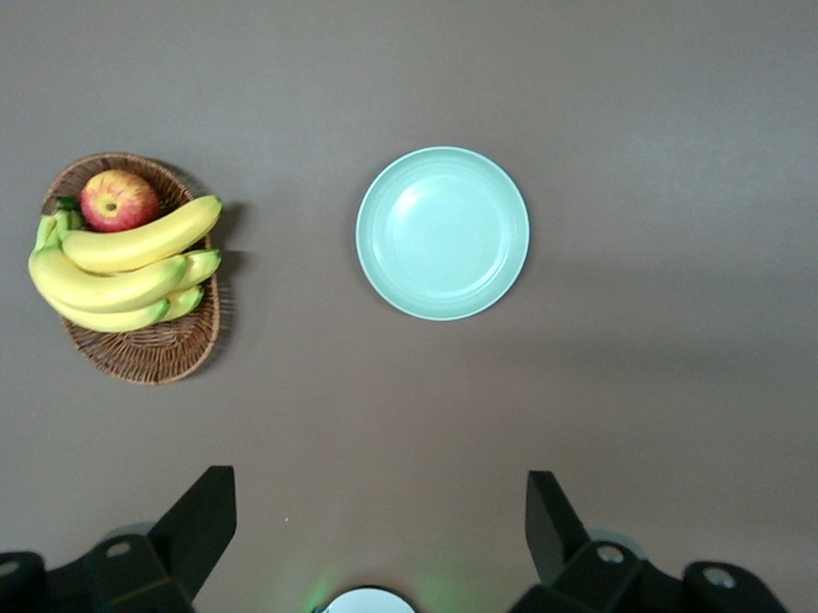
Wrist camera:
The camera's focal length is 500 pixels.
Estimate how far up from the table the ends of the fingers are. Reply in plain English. The drop is 17.9in.
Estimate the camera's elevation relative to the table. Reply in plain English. It's 23.7in up.
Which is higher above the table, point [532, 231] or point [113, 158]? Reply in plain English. It's point [113, 158].
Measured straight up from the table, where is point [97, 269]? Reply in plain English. It's 3.4in up.
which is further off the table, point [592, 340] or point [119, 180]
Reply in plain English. It's point [119, 180].
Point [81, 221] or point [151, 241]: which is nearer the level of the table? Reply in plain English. Point [81, 221] is lower.
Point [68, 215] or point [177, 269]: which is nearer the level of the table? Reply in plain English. It's point [68, 215].
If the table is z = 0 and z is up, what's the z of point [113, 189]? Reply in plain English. It's 2.8in up.
